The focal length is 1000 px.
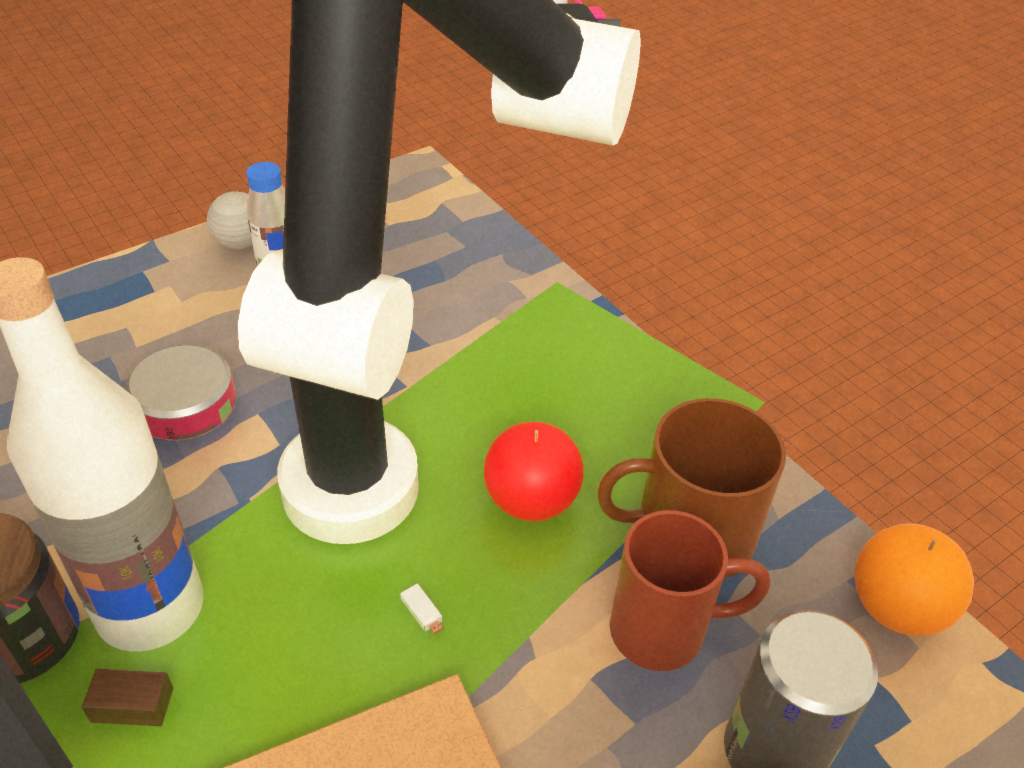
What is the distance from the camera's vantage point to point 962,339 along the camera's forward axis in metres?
2.17

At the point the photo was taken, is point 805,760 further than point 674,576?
No

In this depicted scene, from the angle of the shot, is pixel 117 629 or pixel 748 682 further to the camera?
pixel 117 629

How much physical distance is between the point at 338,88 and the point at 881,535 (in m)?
0.47

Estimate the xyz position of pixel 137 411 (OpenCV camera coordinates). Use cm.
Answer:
(-22.0, 1.6, 58.5)

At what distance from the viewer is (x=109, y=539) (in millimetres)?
598

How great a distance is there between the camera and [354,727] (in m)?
0.63

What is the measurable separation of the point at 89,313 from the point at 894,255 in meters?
1.96

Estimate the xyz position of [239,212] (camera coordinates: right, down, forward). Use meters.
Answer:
(-0.263, -0.166, 0.963)

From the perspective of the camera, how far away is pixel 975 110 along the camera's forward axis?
112.66 inches

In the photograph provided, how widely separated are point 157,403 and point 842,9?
3.12 metres

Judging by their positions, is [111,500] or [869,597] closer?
[111,500]

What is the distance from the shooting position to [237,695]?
666 millimetres

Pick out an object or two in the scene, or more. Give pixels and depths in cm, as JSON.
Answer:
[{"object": "can", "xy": [183, 391], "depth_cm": 81.4}, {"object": "mug", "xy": [675, 565], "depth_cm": 70.6}]

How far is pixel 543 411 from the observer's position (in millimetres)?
858

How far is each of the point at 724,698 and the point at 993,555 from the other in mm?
1300

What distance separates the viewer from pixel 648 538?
0.68 meters

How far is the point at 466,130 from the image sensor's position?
2700mm
